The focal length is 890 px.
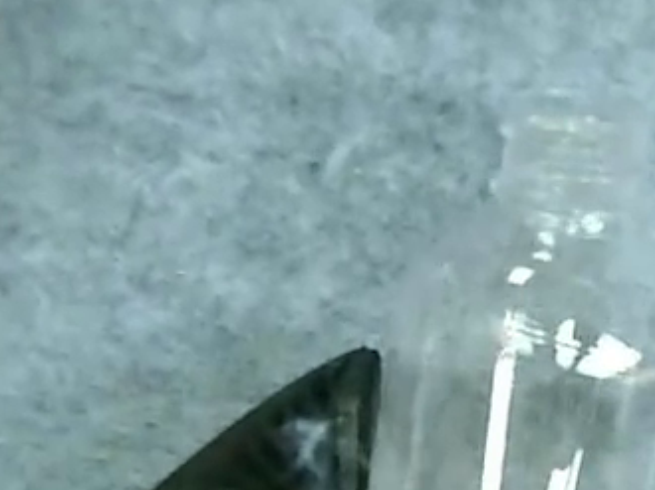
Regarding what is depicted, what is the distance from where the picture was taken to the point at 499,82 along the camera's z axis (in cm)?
12.2

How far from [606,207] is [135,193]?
69 millimetres

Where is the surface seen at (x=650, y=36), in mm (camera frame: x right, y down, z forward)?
(44, -28, 117)

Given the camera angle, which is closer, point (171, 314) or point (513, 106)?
point (513, 106)

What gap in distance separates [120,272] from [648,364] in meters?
0.082

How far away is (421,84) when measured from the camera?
12.4 cm

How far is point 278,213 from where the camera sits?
13.5 cm

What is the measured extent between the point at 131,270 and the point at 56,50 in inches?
1.34

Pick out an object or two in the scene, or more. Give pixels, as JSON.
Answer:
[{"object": "clear bottle", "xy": [530, 429]}]

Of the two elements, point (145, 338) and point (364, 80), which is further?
point (145, 338)

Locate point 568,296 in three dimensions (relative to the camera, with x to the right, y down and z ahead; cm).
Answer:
(3.6, 0.8, 13.0)

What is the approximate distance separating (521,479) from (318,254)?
0.155 ft

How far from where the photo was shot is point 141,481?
15.9cm

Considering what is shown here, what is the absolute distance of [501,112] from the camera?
0.124 metres

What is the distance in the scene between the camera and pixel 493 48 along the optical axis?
4.74 inches

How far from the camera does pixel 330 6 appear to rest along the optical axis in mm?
121

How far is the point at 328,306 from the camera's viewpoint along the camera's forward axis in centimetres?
14.0
